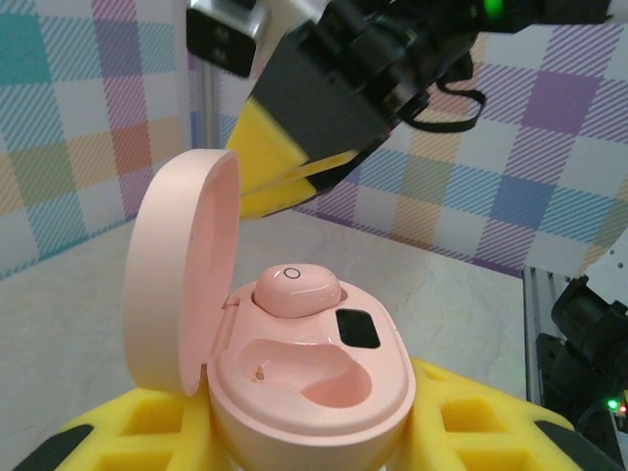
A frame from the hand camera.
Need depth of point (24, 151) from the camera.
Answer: 0.567m
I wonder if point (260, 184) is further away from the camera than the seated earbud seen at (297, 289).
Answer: Yes
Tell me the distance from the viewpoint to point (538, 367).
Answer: 0.502m
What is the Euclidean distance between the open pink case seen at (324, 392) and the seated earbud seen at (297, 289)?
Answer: 0.024m
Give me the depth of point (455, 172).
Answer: 0.728m
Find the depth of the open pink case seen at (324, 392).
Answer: 0.071m
